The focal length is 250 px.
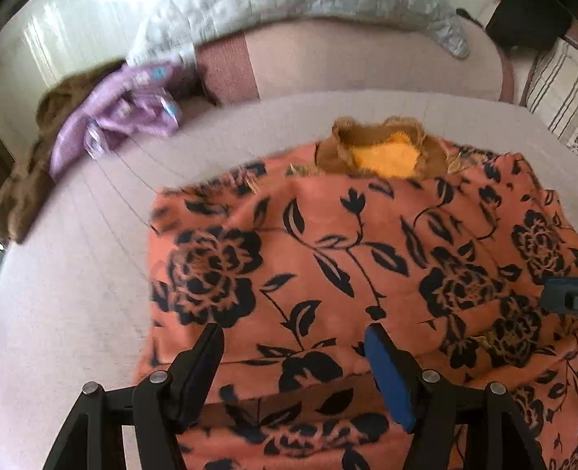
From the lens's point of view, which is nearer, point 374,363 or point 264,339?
point 374,363

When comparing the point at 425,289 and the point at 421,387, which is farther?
the point at 425,289

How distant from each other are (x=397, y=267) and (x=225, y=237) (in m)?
0.112

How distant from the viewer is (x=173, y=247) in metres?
0.157

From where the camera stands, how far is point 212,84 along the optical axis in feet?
1.258

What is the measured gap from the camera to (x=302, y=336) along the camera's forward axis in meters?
0.135

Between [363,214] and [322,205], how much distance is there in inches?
1.20

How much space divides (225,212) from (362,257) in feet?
0.362

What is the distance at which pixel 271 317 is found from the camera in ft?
0.468

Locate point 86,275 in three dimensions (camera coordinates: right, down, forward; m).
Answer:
(-0.206, 0.033, 0.191)

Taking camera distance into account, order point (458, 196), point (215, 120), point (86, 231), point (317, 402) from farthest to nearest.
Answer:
point (215, 120) > point (86, 231) > point (458, 196) > point (317, 402)

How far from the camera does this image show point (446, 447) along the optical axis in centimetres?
3.6

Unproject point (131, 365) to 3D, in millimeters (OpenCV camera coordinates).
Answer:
(-115, 90, 136)

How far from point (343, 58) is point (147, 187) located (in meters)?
0.381

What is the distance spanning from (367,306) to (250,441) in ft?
0.331

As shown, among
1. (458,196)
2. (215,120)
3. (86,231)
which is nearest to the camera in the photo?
(458,196)

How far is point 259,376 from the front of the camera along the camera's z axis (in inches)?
4.43

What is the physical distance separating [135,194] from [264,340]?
23.5 cm

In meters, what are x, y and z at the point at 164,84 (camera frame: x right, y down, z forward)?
(-0.191, -0.240, 0.304)

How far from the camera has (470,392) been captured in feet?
0.186

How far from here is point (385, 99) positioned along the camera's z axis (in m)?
0.357

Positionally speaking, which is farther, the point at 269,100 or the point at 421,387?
the point at 269,100

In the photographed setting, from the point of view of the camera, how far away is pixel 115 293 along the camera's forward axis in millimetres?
175
